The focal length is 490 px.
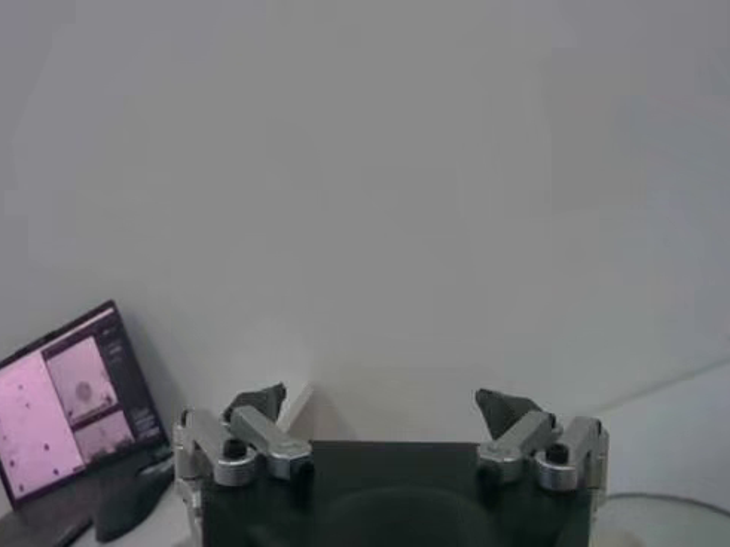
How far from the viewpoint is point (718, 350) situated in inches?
25.12

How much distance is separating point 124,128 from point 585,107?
2.180 feet

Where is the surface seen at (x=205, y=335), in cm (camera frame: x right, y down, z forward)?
(-25.9, 10.0, 79.2)

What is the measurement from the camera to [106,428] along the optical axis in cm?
80.6

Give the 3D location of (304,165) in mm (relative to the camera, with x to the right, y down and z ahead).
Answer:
(-88, -155, 705)

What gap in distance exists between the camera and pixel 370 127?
2.212ft

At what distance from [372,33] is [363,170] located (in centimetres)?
17.9

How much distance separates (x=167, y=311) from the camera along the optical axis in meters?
0.798

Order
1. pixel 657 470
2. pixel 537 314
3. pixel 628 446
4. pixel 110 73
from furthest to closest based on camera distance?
pixel 110 73 → pixel 537 314 → pixel 628 446 → pixel 657 470

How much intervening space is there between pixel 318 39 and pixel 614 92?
0.390 metres

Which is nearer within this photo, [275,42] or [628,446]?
[628,446]

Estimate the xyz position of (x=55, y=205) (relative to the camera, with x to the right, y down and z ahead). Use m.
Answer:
(-0.513, -0.112, 0.803)

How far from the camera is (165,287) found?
2.595ft

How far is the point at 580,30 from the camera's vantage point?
599 mm

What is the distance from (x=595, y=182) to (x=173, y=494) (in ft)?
2.126

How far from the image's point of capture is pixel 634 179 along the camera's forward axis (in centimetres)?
62.0

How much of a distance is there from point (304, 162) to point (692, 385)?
0.600 meters

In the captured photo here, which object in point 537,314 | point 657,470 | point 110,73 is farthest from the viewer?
point 110,73

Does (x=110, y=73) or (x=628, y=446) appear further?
(x=110, y=73)

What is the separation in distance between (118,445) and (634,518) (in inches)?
29.57

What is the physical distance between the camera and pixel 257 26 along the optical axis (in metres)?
0.678

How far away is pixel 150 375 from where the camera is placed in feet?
2.719

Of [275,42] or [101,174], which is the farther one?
[101,174]
